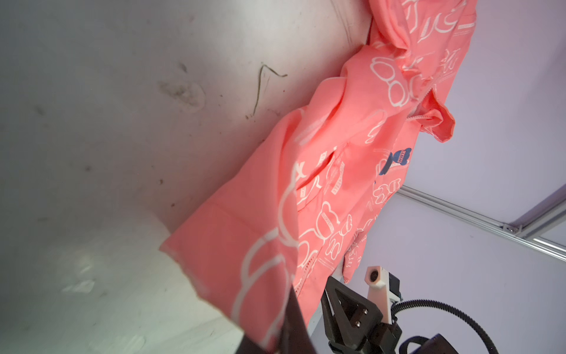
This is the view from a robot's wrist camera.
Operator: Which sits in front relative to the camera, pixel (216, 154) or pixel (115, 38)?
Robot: pixel (115, 38)
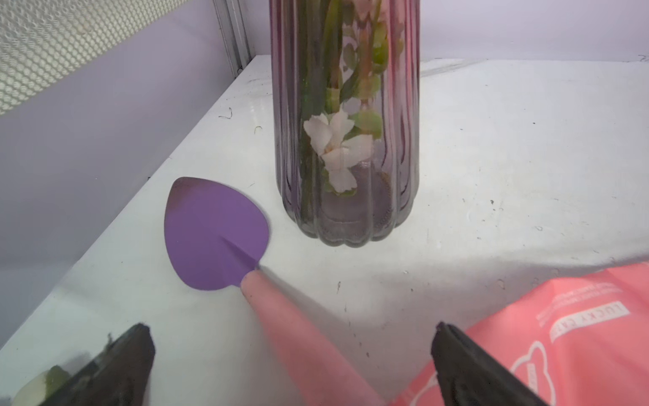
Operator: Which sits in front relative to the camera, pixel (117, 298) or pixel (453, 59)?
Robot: pixel (117, 298)
